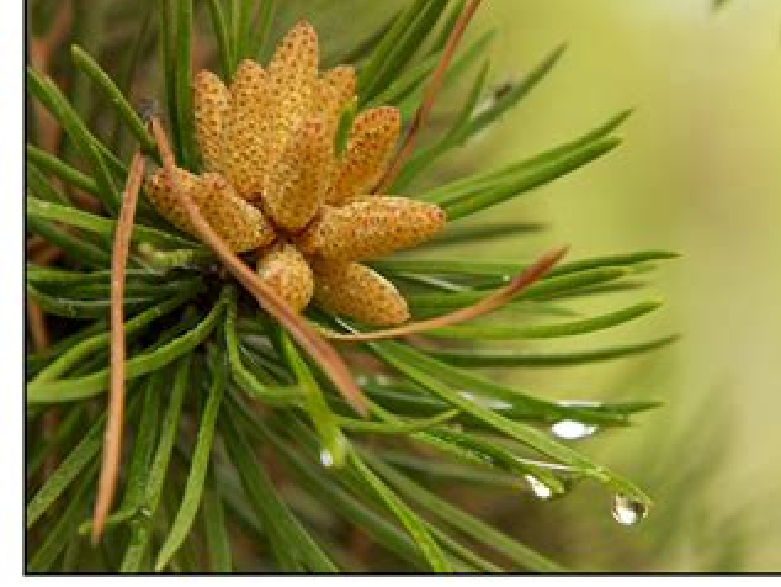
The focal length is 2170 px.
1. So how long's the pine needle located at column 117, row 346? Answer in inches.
1.6
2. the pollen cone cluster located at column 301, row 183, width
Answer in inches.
1.4
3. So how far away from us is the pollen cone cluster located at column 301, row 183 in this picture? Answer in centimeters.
23.8
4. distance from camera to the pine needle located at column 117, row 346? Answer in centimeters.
22.8
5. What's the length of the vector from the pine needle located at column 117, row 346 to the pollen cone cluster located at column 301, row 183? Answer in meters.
0.027
